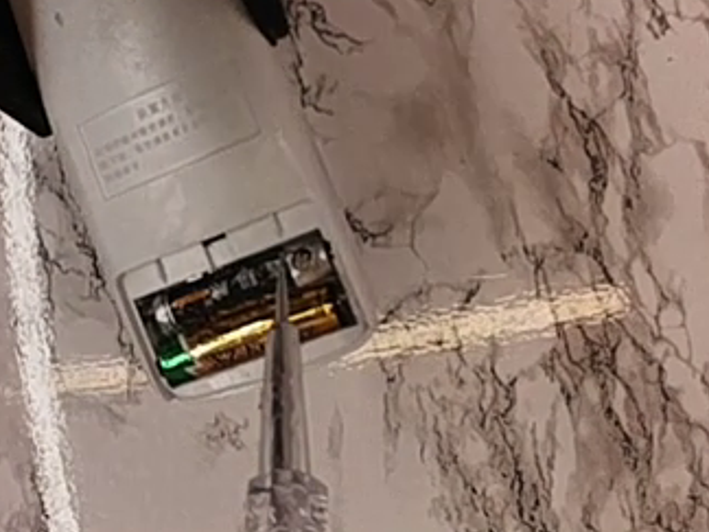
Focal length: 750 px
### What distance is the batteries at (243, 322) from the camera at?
~16.3 centimeters

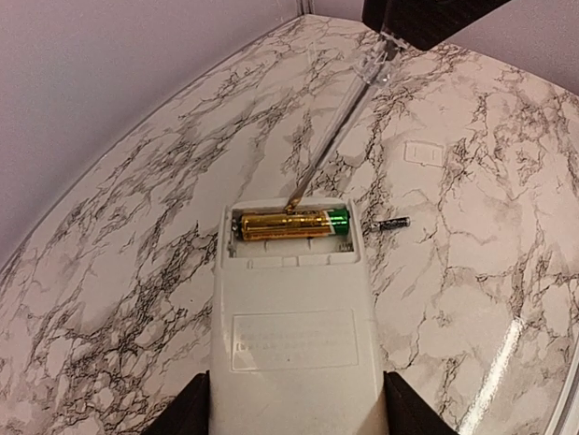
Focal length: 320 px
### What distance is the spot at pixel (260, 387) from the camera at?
~8.0 centimeters

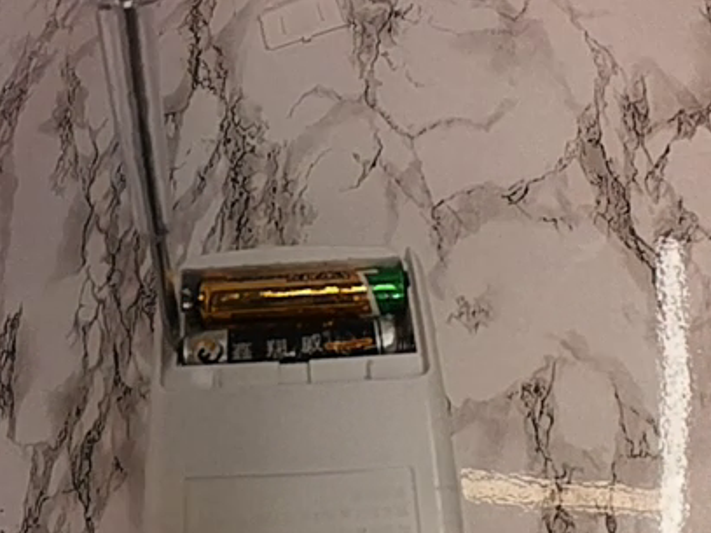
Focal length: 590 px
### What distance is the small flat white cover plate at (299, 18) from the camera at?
~33.5 centimeters

